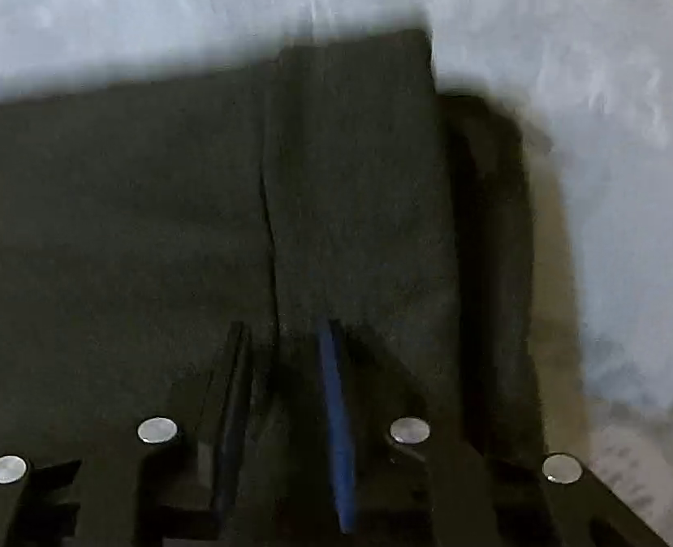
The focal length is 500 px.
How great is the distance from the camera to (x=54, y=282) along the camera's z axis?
0.488 ft

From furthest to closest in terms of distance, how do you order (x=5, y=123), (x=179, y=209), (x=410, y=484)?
(x=5, y=123) → (x=179, y=209) → (x=410, y=484)

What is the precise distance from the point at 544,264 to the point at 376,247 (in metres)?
0.07

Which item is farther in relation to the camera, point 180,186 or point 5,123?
point 5,123

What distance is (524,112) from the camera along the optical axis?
7.27 inches

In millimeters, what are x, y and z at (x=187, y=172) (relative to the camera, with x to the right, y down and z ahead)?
(-48, -32, 155)

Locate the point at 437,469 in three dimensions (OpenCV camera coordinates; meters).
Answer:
(0.016, 0.030, 0.072)

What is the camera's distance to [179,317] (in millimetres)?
139

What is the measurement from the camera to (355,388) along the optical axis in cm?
9.5

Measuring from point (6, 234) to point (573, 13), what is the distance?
272 millimetres

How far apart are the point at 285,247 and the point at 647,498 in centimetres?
14.2

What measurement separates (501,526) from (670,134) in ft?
0.60

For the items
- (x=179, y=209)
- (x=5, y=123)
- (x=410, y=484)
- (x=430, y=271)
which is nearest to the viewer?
(x=410, y=484)

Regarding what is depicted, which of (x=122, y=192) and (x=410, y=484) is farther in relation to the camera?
(x=122, y=192)

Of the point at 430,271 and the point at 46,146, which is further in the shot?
the point at 46,146

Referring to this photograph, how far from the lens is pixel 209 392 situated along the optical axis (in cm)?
9.0

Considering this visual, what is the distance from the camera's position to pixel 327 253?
5.22 inches

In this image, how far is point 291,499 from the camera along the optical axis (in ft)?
0.36

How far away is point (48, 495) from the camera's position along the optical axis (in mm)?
68

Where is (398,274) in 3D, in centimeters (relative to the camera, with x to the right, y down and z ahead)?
(1.6, 0.0, 12.7)

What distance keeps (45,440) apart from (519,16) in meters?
0.26

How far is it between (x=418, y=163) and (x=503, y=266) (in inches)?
1.47

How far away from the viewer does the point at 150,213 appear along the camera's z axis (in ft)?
0.50
